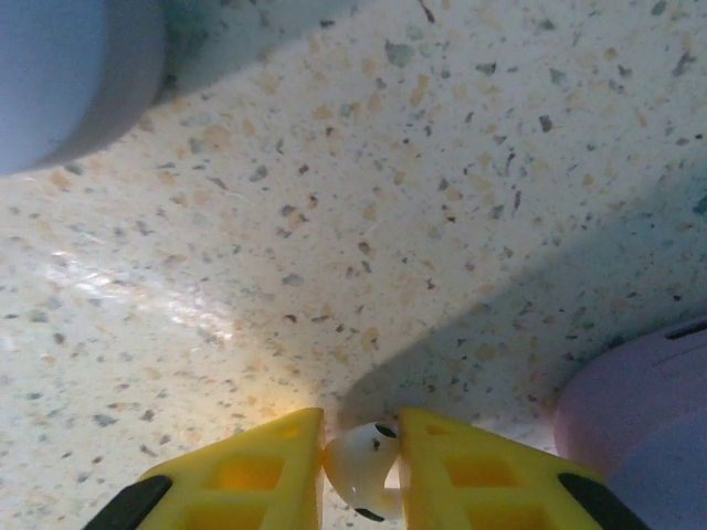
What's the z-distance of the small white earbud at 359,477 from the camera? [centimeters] 8.6
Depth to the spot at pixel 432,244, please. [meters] 0.080
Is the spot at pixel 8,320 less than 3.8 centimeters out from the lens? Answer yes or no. no
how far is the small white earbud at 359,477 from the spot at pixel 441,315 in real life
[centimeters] 3.6
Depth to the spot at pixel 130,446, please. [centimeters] 9.7
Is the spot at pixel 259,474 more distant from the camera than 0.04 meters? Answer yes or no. yes
